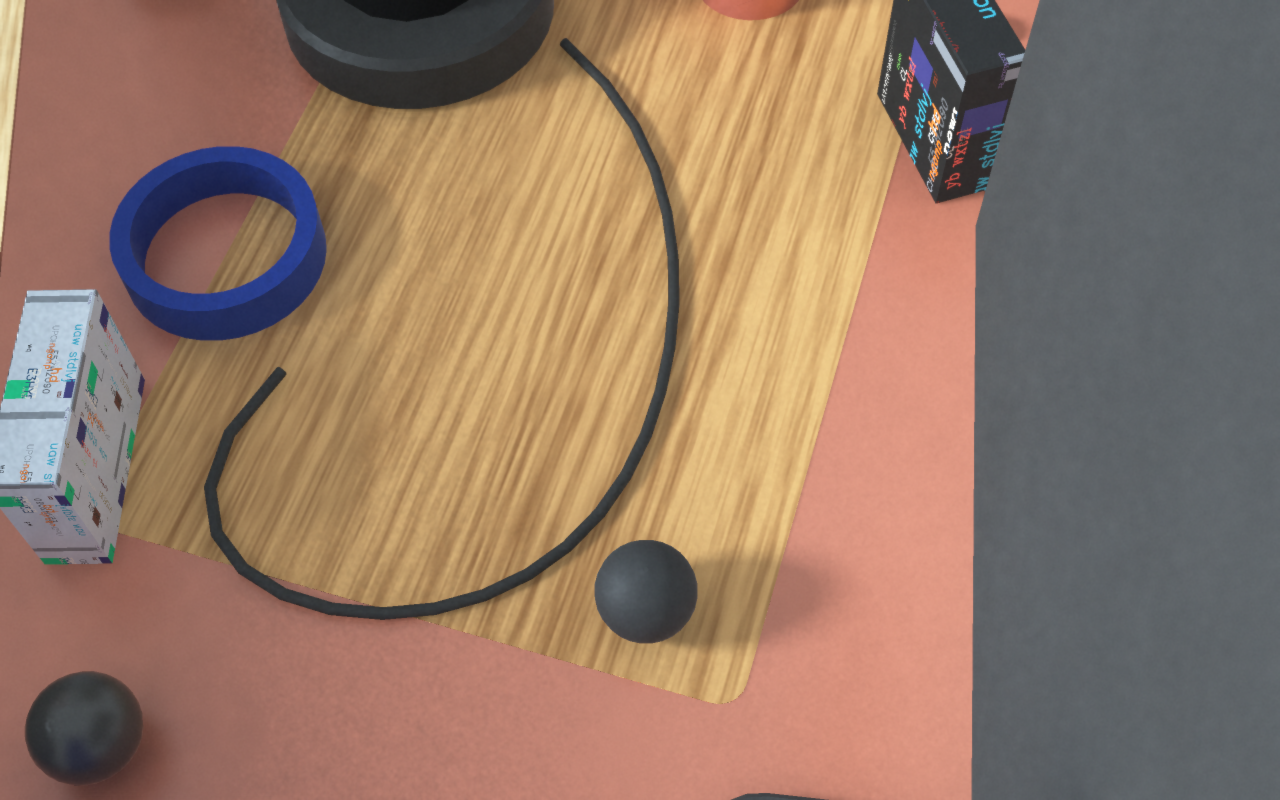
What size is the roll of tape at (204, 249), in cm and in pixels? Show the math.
Actual size ≈ 9.4 cm
Opposite edges: (126, 289), (313, 196)
Size in pixels = √((313 − 126)² + (289 − 196)²) = 209 px
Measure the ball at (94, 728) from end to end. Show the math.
Actual size ≈ 4.2 cm
Opposite edges: (25, 728), (142, 728)
Size in pixels = 142 − 25 = 117 px
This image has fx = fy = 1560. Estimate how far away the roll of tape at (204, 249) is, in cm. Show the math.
Depth = focal length × actual size / size in pixels = 1560 × 9.4 / 209 = 70.2 cm
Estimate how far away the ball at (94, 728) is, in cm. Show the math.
Depth = focal length × actual size / size in pixels = 1560 × 4.2 / 117 = 56.0 cm
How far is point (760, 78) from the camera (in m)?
0.792
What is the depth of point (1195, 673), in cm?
25.4
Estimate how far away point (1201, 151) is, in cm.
28.0
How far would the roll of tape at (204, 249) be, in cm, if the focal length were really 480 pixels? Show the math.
Depth = focal length × actual size / size in pixels = 480 × 9.4 / 209 = 21.6 cm
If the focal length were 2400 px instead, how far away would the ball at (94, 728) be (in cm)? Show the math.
Depth = focal length × actual size / size in pixels = 2400 × 4.2 / 117 = 86.2 cm
